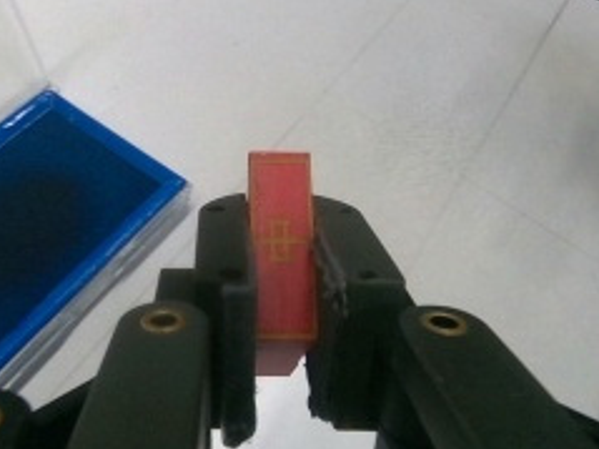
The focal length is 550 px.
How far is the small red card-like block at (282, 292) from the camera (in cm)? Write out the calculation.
Physical size ≈ 4.5 cm
Endpoints: (279, 151), (285, 374)
Size in pixels = √((285 - 279)² + (374 - 151)²) = 223 px
Depth = focal length × physical size / size in pixels = 550 × 4.5 / 223 = 11.1 cm
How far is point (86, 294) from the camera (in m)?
0.220
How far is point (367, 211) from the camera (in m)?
0.277
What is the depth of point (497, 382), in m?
0.067
